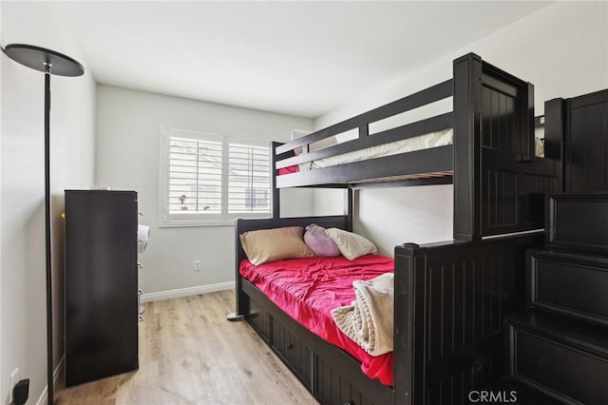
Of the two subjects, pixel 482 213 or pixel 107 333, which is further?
pixel 107 333

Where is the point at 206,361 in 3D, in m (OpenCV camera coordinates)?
(-0.69, 1.13, 2.08)

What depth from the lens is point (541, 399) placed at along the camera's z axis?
1146mm

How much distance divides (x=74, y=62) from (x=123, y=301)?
57.1 inches

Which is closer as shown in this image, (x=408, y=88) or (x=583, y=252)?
(x=583, y=252)

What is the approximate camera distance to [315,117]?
14.3ft

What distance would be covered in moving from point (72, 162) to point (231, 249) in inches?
77.7

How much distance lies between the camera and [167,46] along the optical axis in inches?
94.0

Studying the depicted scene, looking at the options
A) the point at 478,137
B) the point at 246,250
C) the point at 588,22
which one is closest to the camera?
the point at 478,137

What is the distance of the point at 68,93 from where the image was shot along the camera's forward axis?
7.13 feet

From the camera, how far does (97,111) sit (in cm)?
310

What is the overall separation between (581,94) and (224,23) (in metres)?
2.34

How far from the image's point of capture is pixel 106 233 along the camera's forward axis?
6.28ft

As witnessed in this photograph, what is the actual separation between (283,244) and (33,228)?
181 cm

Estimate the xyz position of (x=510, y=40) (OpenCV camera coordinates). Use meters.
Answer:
(1.50, -1.18, 2.13)

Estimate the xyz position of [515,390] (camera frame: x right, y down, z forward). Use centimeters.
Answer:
(88, 78, 122)

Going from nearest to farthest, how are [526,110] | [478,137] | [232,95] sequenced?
[478,137]
[526,110]
[232,95]

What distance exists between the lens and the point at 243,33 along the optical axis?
222 cm

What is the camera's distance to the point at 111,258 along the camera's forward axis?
6.33ft

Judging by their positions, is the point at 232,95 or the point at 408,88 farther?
the point at 232,95

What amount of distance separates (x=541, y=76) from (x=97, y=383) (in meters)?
3.52

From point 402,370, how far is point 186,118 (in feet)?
11.3

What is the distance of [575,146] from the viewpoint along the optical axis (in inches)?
62.4
